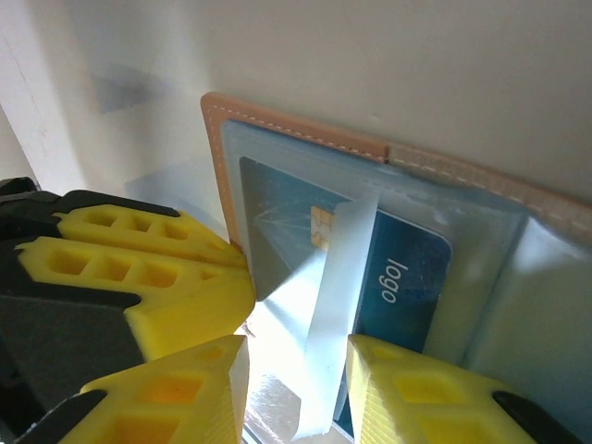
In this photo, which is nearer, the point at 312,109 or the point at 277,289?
the point at 312,109

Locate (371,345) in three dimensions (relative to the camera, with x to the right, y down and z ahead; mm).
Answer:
(17, 28, 82)

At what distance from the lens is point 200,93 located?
0.112 m

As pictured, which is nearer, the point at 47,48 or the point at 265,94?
the point at 265,94

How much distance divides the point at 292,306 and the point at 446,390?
0.053 metres

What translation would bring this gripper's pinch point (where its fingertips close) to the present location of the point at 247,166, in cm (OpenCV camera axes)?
(-1.4, -4.9, 0.8)

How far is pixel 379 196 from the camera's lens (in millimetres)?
72

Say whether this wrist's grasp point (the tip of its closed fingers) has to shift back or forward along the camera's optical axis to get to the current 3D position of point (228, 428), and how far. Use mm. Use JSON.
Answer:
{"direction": "back", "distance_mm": 24}

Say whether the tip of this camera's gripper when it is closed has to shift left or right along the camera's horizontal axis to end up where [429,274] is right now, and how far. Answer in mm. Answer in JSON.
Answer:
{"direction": "right", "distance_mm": 25}

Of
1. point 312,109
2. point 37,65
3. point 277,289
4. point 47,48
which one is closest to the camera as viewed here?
point 312,109

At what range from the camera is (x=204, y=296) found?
0.103m

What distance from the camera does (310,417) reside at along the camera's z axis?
12.0cm

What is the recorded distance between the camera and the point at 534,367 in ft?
0.210

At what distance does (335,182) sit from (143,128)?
4.34 inches

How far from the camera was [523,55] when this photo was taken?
0.162 ft

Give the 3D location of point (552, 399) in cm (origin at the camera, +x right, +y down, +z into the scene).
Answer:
(4.6, 3.2, 6.4)

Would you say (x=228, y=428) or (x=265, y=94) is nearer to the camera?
(x=228, y=428)

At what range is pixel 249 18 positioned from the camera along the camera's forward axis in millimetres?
84

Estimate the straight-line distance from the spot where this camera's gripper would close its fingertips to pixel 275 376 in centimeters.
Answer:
7.5

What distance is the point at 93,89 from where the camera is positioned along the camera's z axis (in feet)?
0.596

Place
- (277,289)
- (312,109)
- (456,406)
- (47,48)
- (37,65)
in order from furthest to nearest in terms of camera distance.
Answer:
1. (37,65)
2. (47,48)
3. (277,289)
4. (312,109)
5. (456,406)

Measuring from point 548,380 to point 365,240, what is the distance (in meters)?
0.040

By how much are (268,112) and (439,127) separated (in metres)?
0.045

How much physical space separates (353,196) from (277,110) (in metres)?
0.031

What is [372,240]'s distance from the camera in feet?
0.250

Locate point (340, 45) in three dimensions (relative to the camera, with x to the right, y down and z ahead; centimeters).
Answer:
(0.9, -3.4, 6.9)

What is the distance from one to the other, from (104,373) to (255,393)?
0.122 m
